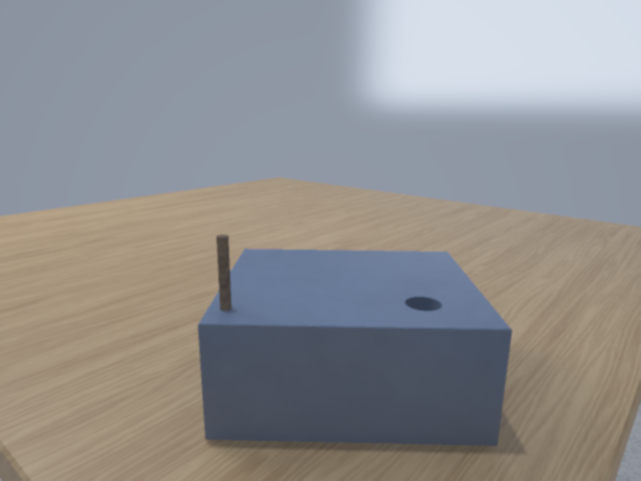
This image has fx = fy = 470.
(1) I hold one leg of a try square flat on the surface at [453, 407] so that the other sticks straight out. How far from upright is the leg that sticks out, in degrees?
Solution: 90 deg
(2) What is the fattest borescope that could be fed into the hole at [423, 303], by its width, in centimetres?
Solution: 2.1 centimetres
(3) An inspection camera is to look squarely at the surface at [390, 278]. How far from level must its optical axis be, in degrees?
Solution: 90 deg
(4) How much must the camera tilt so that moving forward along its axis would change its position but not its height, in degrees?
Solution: 15 deg
